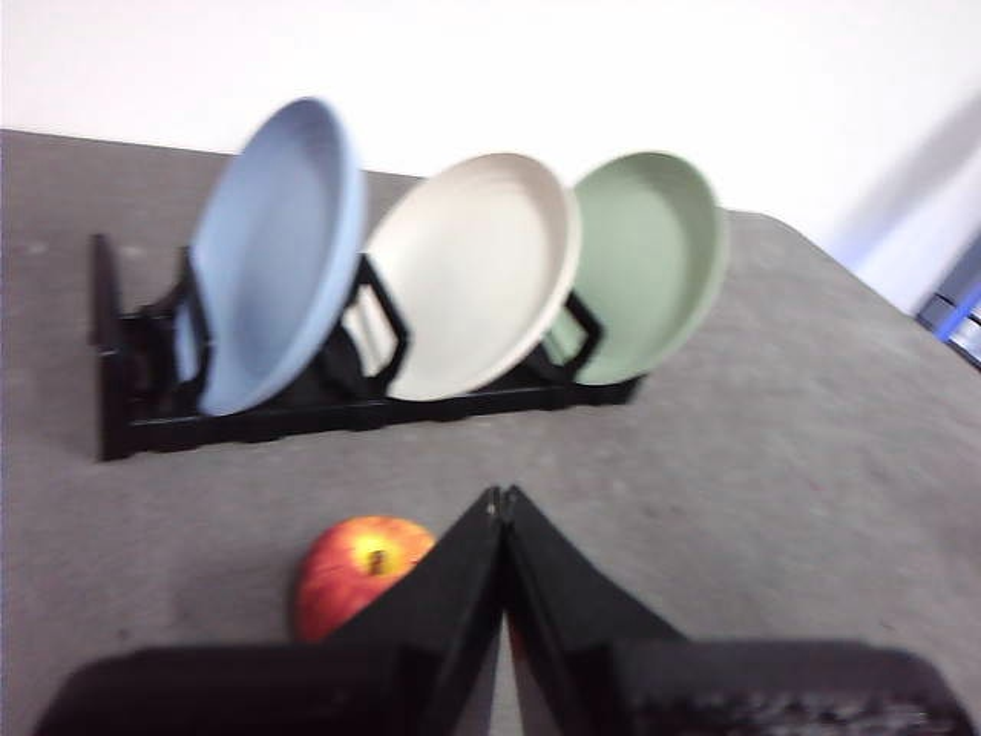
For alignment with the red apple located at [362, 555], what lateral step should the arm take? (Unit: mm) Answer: left 66 mm
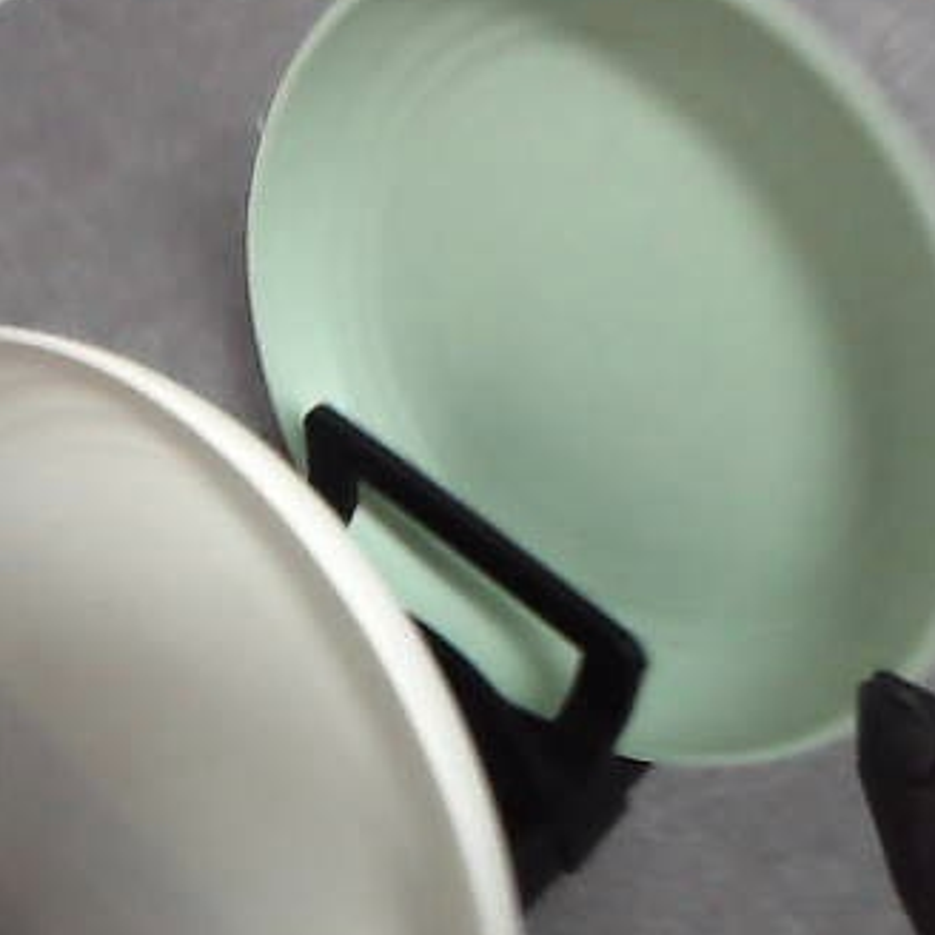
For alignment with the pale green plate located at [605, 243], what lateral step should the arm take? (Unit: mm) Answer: right 44 mm
